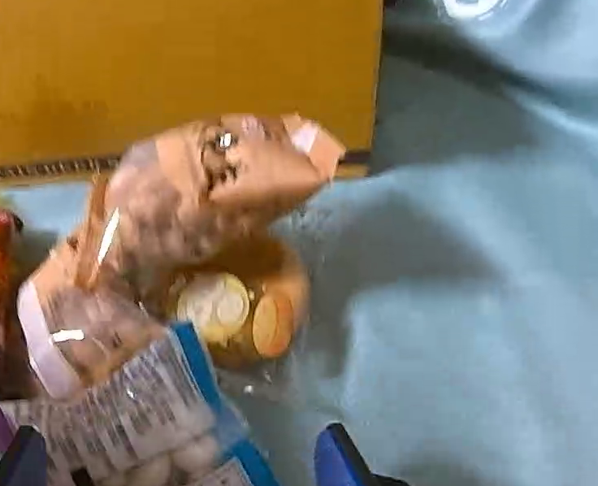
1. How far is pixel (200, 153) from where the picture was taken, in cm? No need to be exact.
15 cm
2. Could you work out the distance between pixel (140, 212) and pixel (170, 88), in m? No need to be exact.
0.09 m
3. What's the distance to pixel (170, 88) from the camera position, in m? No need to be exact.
0.21 m
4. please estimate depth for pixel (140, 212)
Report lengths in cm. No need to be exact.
15 cm
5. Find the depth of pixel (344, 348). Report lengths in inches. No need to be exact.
7 in
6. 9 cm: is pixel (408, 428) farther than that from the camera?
yes
